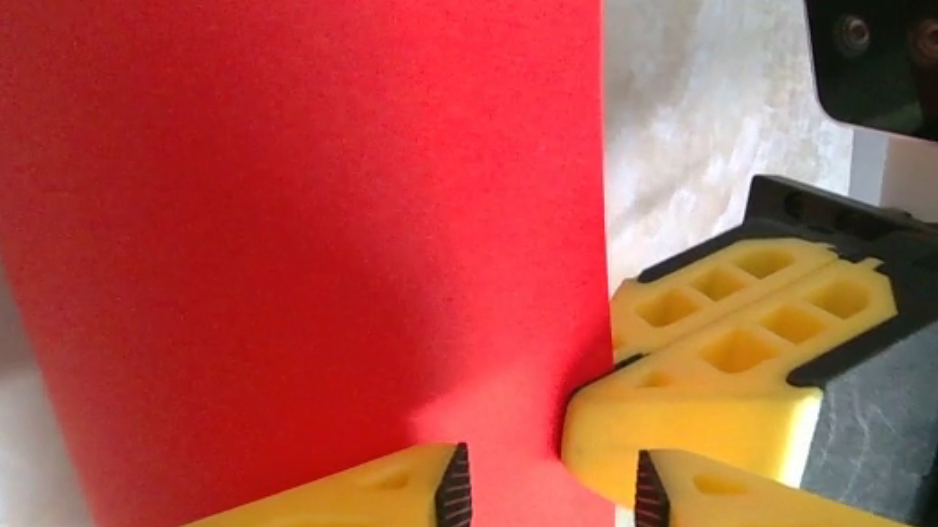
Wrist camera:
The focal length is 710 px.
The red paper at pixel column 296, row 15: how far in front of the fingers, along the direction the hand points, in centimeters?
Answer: Approx. 1.6 cm.
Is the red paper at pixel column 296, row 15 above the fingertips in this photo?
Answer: Yes.
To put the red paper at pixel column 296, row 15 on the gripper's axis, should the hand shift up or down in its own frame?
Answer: It's up in the gripper's frame.
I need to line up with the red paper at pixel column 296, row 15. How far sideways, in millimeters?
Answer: My estimate is 31 mm left.
